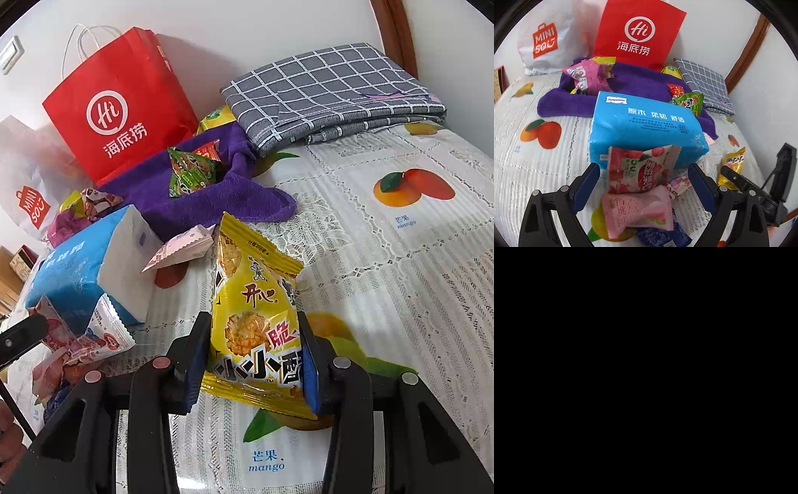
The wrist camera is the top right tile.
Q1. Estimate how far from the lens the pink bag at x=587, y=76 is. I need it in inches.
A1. 5.9

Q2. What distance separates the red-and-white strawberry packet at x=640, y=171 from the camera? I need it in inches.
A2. 4.2

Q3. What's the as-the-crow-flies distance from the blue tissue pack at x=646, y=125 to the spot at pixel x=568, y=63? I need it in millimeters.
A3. 314

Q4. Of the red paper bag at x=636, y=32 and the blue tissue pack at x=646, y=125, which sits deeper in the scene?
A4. red paper bag

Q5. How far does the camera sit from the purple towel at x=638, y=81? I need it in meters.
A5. 0.311

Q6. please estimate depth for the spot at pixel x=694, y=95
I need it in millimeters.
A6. 232

